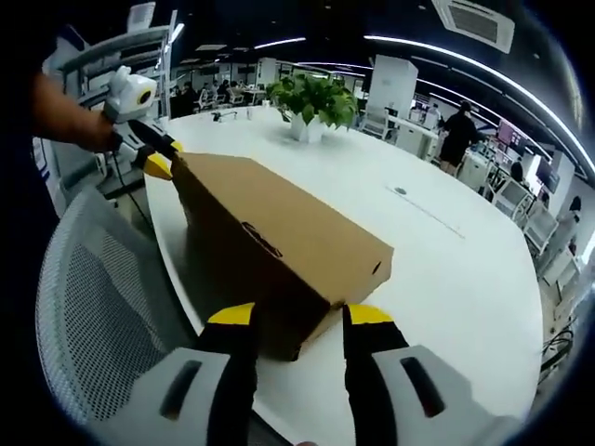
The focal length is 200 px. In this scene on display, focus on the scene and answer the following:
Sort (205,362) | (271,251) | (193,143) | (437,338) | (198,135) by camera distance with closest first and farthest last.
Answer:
(205,362)
(271,251)
(437,338)
(193,143)
(198,135)

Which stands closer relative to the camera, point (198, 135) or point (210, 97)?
point (198, 135)

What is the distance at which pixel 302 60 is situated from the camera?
5224 mm

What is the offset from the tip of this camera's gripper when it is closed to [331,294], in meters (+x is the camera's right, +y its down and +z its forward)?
(0.006, -0.016, -0.029)

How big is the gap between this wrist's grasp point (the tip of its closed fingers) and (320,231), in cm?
5.9

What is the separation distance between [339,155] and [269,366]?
697 mm

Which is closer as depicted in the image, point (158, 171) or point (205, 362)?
point (205, 362)

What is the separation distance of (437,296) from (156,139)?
53.6 cm

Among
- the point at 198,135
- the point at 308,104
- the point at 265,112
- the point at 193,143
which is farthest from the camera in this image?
the point at 265,112

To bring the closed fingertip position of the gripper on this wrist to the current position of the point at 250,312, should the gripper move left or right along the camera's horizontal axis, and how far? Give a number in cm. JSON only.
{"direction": "left", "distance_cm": 3.7}

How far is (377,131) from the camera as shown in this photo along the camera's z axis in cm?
296.6

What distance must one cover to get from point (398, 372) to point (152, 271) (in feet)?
1.114

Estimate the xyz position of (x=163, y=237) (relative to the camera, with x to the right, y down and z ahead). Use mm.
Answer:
(-249, 33, 299)

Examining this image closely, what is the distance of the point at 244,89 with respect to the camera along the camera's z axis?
15.567 ft

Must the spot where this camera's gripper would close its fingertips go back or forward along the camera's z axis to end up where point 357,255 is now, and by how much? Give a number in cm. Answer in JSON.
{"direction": "forward", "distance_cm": 2.3}

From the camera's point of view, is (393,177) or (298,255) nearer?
(298,255)

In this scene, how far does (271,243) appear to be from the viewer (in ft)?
0.407

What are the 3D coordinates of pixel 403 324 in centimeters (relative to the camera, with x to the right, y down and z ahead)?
(14.9, 15.0, 22.0)

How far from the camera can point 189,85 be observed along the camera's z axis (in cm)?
429.6

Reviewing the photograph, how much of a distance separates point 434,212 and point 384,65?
5.844 metres

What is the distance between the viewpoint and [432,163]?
7.872 feet

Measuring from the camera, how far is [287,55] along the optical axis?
494.8 cm

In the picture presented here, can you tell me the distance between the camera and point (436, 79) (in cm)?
349.3

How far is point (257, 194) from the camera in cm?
19.7

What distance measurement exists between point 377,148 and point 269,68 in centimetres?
688.8

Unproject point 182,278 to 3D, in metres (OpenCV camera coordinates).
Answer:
(-0.171, 0.087, 0.245)

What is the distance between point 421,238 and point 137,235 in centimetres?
58.2
